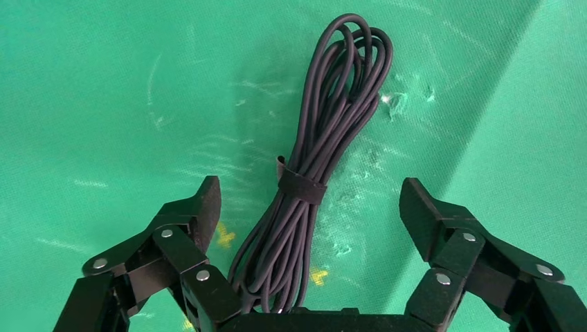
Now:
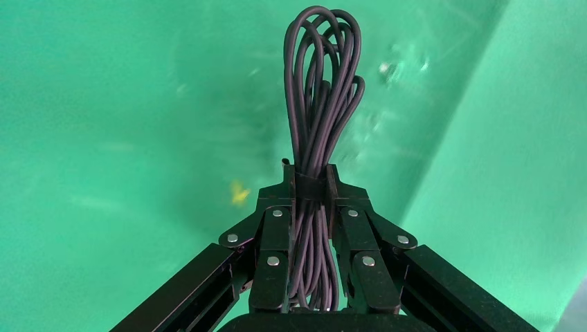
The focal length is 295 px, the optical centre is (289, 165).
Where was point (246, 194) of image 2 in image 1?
[229, 238]
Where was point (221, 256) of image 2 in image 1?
on the gripper
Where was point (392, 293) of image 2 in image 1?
on the gripper
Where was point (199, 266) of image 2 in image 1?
on the gripper
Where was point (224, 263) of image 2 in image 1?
on the gripper
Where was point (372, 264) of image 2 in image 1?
on the gripper
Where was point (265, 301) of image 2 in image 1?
on the gripper
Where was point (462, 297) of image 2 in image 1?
on the gripper
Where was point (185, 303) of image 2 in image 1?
on the gripper
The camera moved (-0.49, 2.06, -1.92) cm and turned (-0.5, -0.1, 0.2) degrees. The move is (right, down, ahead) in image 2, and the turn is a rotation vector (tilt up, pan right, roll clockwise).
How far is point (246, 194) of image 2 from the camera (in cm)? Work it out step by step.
Same point in image 1: (229, 238)
Lens distortion: small
With the camera's turn undone = (229, 238) rotated by (0.5, 0.1, -0.2) degrees = (230, 235)
Disparity in y = 235 − 194 = 41 px
Pixels from centre = 235 − 165 = 70 px
Depth = (focal length × move down − pixels from centre × move ahead) / disparity = (295 × 2.06 − 70 × (-1.92)) / 41 = (607.7 − (-134.4)) / 41 = 742.1 / 41 = 18.1 cm
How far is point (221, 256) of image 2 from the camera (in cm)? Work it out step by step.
Same point in image 1: it moves with the camera, so can't triangulate
Estimated depth ≈ 9.5 cm
